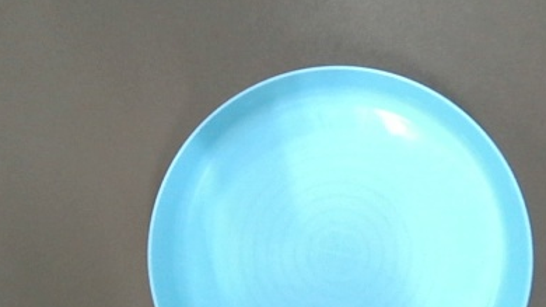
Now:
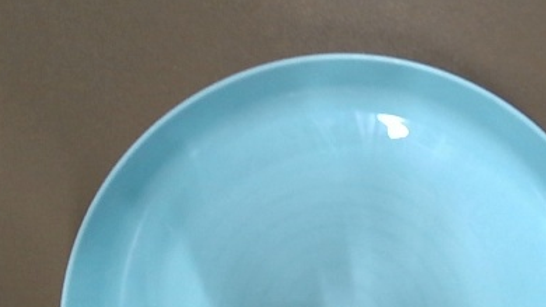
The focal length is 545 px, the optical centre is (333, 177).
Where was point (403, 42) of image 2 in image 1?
[388, 59]
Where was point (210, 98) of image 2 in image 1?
[256, 92]
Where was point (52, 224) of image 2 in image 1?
[139, 175]
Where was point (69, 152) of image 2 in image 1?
[154, 125]
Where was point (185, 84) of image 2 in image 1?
[237, 82]
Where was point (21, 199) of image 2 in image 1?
[119, 156]
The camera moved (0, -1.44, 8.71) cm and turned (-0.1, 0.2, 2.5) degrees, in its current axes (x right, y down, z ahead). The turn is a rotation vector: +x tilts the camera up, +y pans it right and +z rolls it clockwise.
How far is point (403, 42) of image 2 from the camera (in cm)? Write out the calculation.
Same point in image 1: (388, 59)
Lens distortion: small
With the camera's turn undone = (388, 59) rotated by (0.1, -0.2, -2.5) degrees = (381, 56)
Disparity in x = 381 - 403 = -22 px
Pixels from centre = 381 - 333 = 48 px
Depth = (focal length × move right - pixels from centre × move ahead) / disparity = (545 × 0 - 48 × 8.71) / (-22) = (0 - 418.08) / (-22) = -418.08 / (-22) = 19.0 cm
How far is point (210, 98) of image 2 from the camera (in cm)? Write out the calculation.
Same point in image 1: (256, 92)
Lens distortion: small
With the camera's turn undone = (256, 92) rotated by (0.1, -0.2, -2.5) degrees = (250, 94)
Disparity in x = 250 - 210 = 40 px
Pixels from centre = 250 - 333 = -83 px
Depth = (focal length × move right - pixels from centre × move ahead) / disparity = (545 × 0 - (-83) × 8.71) / 40 = (0 - (-722.93)) / 40 = 722.93 / 40 = 18.1 cm
